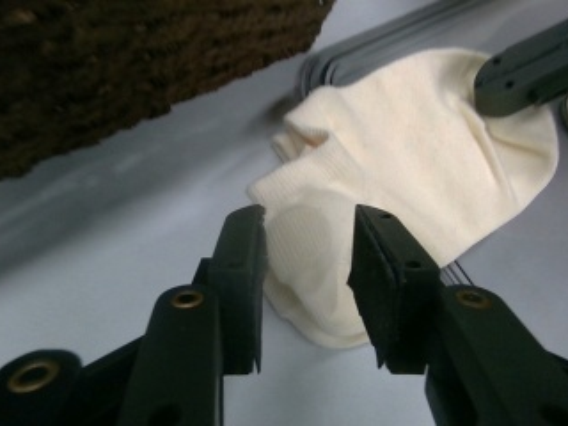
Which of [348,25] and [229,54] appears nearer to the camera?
[229,54]

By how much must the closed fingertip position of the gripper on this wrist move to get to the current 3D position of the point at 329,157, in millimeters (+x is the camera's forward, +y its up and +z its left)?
(7, 25, -8)

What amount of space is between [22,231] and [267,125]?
0.325ft

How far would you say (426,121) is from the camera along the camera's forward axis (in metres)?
0.148

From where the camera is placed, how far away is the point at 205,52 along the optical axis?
0.135 m

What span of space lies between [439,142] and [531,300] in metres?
0.088

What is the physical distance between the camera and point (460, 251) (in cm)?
14.3

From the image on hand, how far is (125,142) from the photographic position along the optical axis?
0.143m

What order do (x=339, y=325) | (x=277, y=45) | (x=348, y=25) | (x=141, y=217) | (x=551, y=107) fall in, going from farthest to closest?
(x=551, y=107), (x=348, y=25), (x=277, y=45), (x=141, y=217), (x=339, y=325)

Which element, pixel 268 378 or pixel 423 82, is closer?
pixel 268 378

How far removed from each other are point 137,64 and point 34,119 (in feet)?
0.114

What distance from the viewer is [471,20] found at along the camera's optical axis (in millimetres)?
227

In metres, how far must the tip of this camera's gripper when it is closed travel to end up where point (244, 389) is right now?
0.057

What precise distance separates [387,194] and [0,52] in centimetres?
11.9

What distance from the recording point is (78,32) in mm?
99

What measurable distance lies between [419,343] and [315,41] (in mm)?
159

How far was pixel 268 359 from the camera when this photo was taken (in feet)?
0.438

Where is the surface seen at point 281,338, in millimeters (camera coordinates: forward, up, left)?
(137, -44, 1)

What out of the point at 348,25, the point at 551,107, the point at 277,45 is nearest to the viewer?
the point at 277,45

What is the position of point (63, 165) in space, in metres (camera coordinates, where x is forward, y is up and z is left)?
(0.134, 0.017, 0.079)

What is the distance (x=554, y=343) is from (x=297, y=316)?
0.122 metres

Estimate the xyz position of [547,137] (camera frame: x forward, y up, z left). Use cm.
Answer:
(16.0, 3.1, -10.8)

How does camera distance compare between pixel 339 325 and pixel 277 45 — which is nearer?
pixel 339 325

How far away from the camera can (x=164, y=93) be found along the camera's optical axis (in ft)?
0.446

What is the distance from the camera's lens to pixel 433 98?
0.151 meters

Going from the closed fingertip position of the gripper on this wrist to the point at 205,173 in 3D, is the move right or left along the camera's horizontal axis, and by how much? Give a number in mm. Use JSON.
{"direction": "left", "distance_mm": 37}

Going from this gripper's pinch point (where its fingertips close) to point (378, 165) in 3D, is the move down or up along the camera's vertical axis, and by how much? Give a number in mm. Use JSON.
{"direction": "up", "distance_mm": 24}
